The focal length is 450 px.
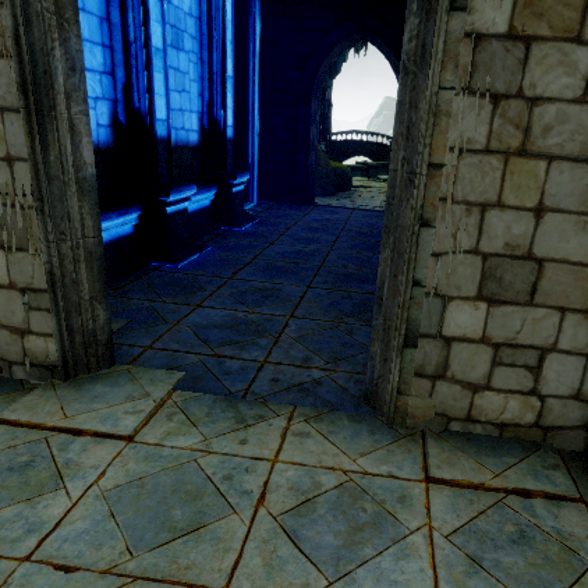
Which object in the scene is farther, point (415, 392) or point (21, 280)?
point (21, 280)

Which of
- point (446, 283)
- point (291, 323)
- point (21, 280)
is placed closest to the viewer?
point (446, 283)

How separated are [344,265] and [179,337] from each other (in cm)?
378

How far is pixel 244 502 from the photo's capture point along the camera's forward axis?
2867 mm

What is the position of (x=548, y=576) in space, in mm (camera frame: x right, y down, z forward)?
(1425, 1578, 2330)

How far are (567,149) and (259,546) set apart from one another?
3049 millimetres

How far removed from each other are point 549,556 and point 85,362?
3841 mm

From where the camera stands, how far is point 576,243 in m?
2.82

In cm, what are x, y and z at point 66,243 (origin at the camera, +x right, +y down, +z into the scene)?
(-178, -41, 382)

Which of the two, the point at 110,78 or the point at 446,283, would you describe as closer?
the point at 446,283

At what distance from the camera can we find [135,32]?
21.9 ft

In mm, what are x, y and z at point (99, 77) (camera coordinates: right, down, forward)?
(-2577, -2935, 6423)

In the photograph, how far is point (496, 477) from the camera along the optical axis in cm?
299

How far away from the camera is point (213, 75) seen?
9498mm

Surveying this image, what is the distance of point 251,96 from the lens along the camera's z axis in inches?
494

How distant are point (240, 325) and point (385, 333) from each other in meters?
2.28

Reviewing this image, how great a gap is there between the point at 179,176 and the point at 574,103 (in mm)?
7548

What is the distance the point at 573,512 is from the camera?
8.99ft

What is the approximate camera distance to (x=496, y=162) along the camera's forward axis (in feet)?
9.12

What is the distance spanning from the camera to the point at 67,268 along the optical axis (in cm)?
388

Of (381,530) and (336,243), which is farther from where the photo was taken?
(336,243)

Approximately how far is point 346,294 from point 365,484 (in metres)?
3.74

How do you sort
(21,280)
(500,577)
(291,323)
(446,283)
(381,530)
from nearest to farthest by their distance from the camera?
(500,577)
(381,530)
(446,283)
(21,280)
(291,323)
